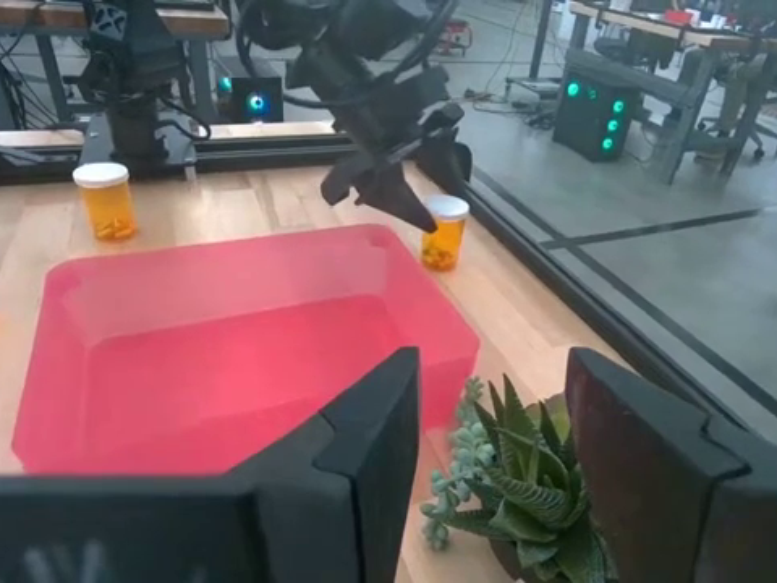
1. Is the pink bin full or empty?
Empty
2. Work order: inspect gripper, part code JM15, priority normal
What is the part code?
JM15
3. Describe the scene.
A pink bin sits on a light wooden table with two orange pill bottles behind it and a green succulent in front. A black robot arm reaches toward one of the bottles, while dark gripper fingers fill the foreground. Behind the table are a grey floor, workbenches and computers with glowing teal lights.
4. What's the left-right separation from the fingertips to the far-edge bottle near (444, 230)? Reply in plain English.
I'd say 0.7 cm left.
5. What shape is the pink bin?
Rectangular with rounded corners
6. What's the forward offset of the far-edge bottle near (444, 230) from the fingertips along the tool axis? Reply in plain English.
41.5 cm ahead.
